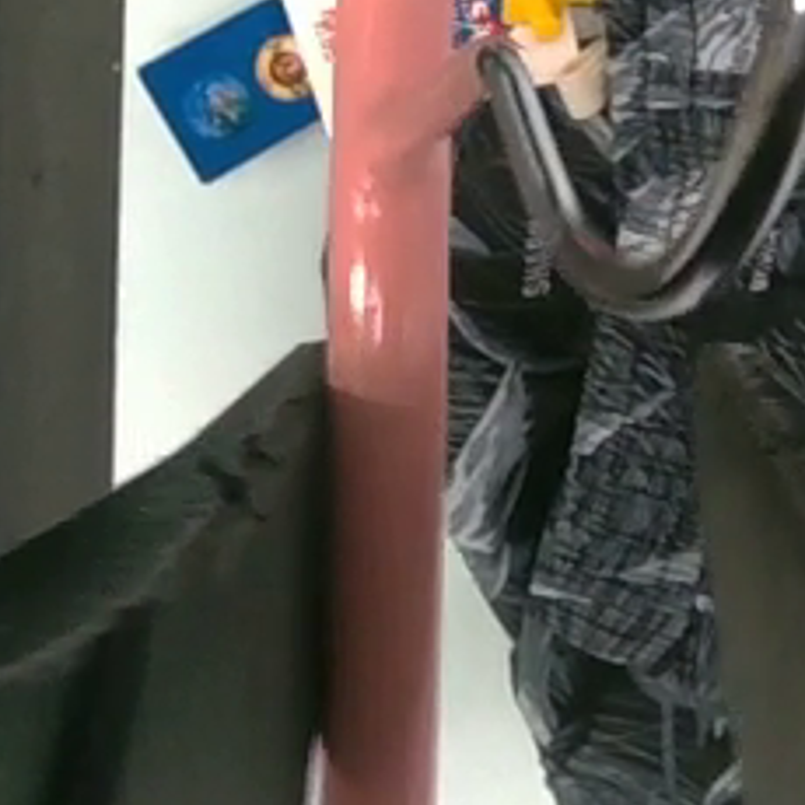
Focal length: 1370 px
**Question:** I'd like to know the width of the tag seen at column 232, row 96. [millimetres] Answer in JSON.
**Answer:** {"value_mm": 38}

